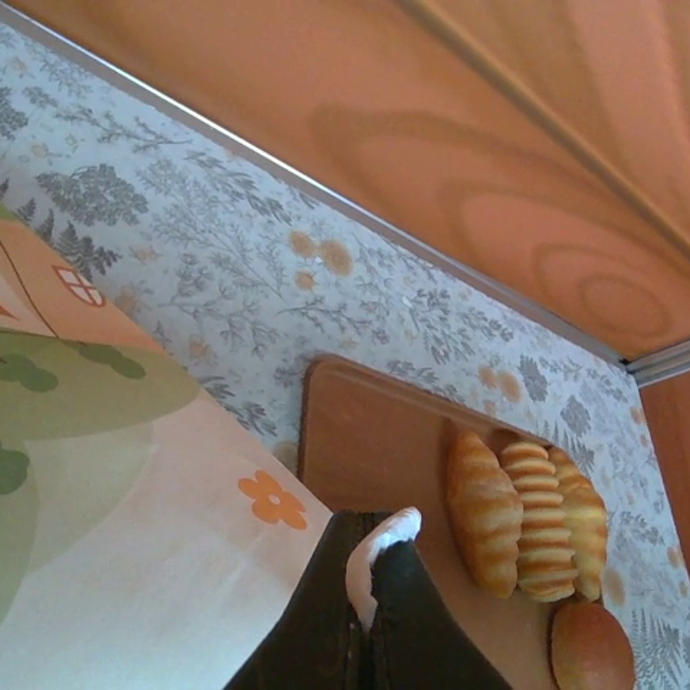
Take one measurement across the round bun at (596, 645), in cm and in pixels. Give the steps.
Physical size ≈ 7.3 cm
Edges: (551, 645), (630, 645)
Size in the image = 630 − 551 = 79 px
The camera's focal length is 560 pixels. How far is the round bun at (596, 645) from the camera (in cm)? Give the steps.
Distance = focal length × physical size / size in the image = 560 × 7.3 / 79 = 51.7 cm
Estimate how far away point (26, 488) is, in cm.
19.2
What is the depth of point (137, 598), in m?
0.199
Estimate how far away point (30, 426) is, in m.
0.203
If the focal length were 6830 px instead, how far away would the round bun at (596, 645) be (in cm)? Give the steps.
Distance = focal length × physical size / size in the image = 6830 × 7.3 / 79 = 631.1 cm
